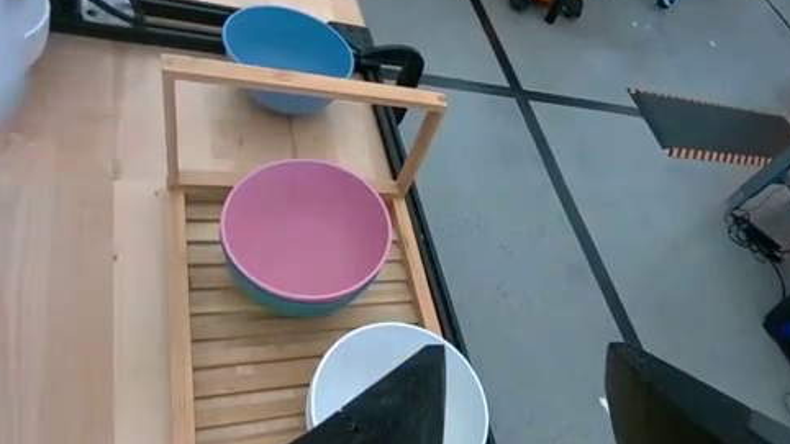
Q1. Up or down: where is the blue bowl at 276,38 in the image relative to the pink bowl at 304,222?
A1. up

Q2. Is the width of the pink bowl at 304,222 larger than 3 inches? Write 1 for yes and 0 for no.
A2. 1

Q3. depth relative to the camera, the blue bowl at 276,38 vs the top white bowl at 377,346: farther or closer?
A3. farther

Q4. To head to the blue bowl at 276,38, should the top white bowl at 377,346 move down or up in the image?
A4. up

